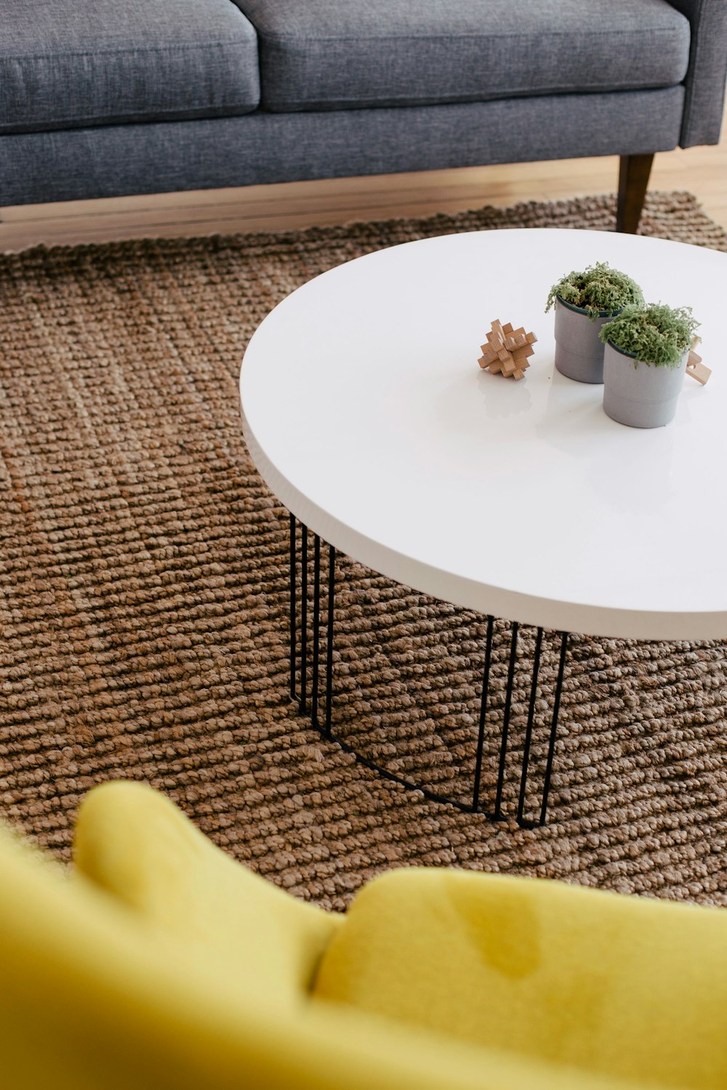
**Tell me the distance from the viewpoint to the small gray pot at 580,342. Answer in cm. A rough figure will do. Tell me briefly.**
It's about 180cm away.

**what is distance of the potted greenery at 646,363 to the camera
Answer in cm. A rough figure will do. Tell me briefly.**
Looks like 170cm.

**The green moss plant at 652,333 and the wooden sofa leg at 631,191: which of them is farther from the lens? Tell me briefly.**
Probably the wooden sofa leg.

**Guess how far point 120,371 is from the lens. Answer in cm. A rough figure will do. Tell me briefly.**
246cm from the camera.

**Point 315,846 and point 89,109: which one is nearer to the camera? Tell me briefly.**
It's point 315,846.

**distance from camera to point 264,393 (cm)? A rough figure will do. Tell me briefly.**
Somewhere near 177cm.

